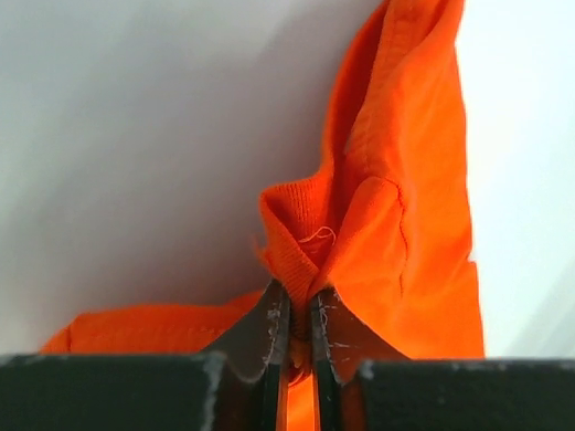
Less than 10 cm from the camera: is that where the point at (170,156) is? Nope
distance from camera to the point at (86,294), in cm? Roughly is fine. That's 18 cm.
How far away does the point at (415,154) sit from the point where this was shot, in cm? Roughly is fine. About 21 cm from the camera.
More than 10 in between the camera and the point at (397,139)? Nope
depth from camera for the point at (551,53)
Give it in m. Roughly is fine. Depth: 0.26 m.
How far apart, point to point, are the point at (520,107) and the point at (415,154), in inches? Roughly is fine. I'd say 4 in.
